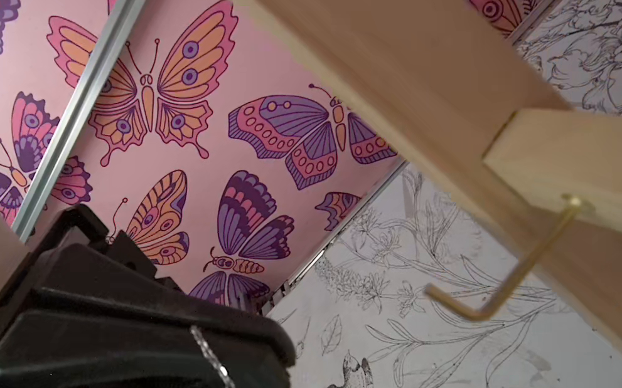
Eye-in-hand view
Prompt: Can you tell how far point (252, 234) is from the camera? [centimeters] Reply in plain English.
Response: Point (252, 234) sits 69.3 cm from the camera.

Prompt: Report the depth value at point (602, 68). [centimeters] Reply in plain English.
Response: The depth of point (602, 68) is 45.8 cm.

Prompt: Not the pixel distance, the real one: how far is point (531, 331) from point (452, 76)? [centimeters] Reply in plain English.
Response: The 3D distance between point (531, 331) and point (452, 76) comes to 32.6 cm.

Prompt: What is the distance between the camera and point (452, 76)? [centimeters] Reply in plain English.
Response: Point (452, 76) is at a depth of 11.1 cm.

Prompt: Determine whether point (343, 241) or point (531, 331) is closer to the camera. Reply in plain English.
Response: Point (343, 241) and point (531, 331) differ in depth, and the closer of them is point (531, 331).

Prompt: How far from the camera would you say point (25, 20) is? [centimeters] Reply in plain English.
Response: Point (25, 20) sits 47.0 cm from the camera.

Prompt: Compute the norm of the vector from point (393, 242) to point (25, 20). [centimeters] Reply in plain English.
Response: The distance from point (393, 242) to point (25, 20) is 52.0 cm.

